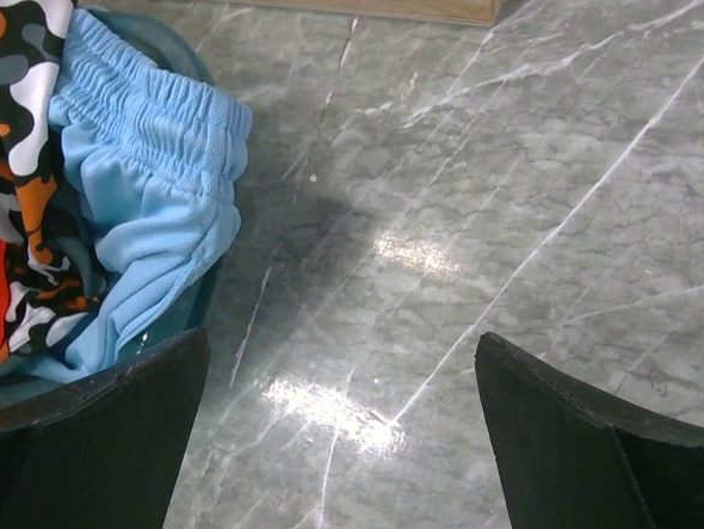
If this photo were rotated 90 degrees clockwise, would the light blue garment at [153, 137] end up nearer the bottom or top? top
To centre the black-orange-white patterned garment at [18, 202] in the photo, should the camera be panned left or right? left
